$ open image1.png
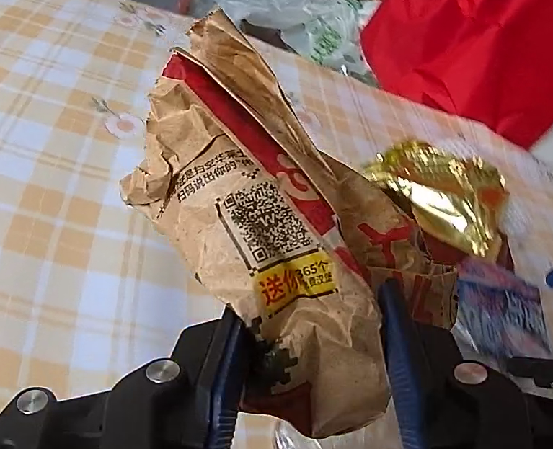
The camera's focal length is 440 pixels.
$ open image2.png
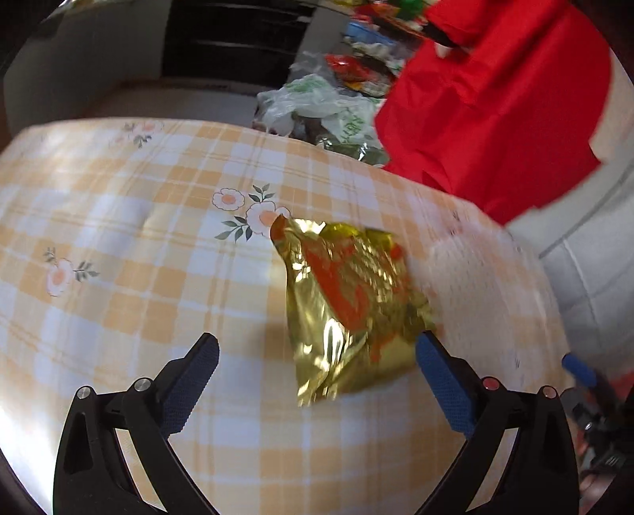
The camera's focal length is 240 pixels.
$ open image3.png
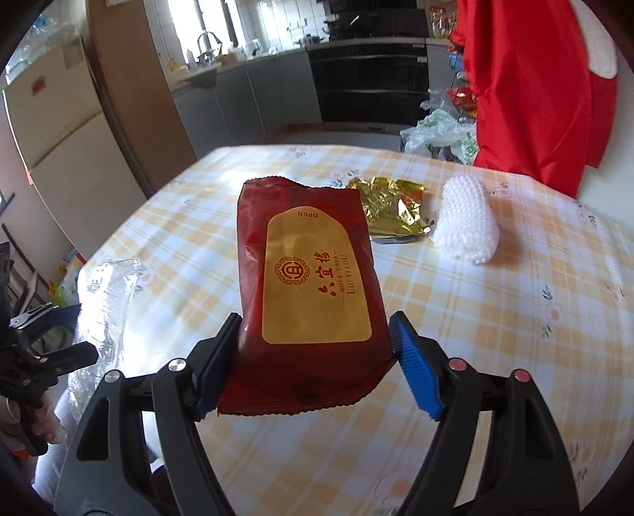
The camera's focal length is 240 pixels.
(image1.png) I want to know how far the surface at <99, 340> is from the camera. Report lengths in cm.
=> 19.9
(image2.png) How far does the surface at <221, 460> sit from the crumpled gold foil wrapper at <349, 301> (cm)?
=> 12.1
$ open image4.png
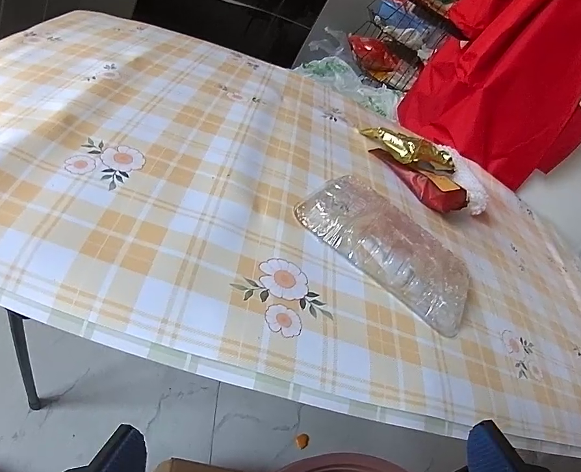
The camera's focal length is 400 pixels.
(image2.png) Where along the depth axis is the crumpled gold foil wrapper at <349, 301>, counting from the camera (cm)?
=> 14.1
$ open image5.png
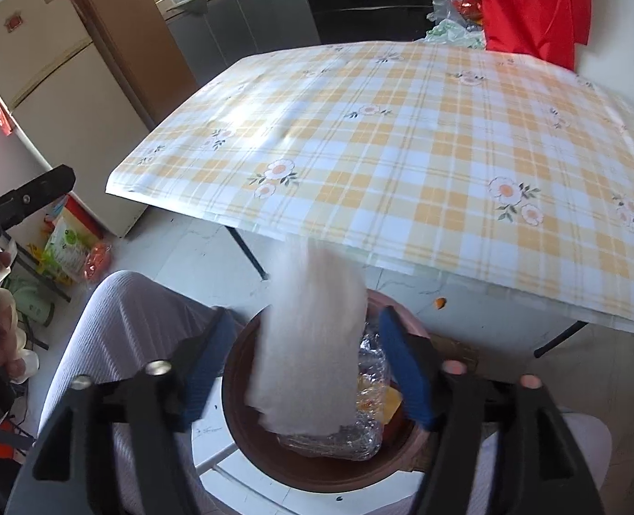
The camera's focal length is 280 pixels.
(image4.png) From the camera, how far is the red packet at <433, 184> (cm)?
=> 48.7
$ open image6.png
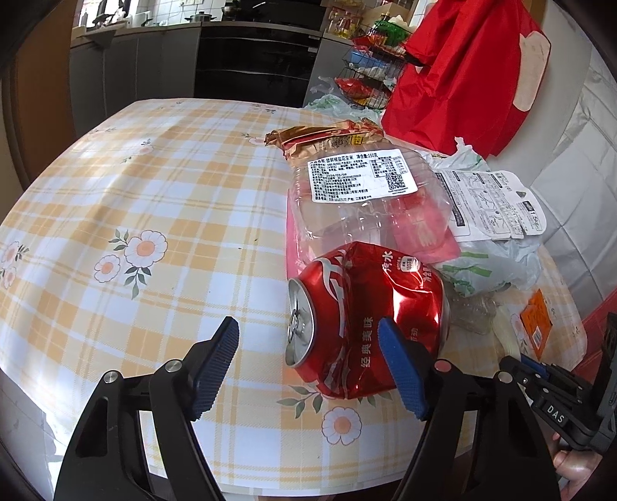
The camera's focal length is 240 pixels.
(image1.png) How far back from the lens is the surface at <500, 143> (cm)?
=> 59.3
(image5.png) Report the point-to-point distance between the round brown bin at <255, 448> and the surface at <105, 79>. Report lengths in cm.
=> 138.4
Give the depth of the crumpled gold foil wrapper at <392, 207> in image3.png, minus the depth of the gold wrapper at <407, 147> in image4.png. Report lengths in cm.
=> -22.3
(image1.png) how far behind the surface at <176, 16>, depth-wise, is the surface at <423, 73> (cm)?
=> 17.2
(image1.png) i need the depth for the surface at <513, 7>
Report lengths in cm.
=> 44.5
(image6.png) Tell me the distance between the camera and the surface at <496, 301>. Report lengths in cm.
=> 22.5
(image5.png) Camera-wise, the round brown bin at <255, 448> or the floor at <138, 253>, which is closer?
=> round brown bin
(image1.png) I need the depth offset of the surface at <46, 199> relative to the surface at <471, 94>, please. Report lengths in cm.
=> -33.1
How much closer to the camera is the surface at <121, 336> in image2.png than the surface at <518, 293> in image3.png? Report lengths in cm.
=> 9.0
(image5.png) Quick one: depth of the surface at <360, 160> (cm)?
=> 31.2
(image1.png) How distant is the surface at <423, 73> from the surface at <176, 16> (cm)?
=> 37.8
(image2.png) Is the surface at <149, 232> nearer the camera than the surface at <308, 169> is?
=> Yes.
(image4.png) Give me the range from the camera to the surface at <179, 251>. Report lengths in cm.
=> 26.7
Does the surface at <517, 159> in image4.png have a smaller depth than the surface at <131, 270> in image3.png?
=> No.
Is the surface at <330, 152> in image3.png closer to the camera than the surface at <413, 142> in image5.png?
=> No.
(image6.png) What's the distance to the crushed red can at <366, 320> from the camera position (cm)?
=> 12.9
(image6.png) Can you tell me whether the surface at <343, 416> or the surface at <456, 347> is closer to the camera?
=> surface at <343, 416>
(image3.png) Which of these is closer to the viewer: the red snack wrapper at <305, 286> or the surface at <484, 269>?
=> red snack wrapper at <305, 286>
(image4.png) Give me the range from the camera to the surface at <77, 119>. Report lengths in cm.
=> 33.0
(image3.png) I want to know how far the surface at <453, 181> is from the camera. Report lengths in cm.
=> 26.9
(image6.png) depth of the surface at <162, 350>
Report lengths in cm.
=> 12.0
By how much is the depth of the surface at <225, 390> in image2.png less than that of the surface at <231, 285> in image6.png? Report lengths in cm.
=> 4.7
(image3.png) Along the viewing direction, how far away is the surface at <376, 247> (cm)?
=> 27.9
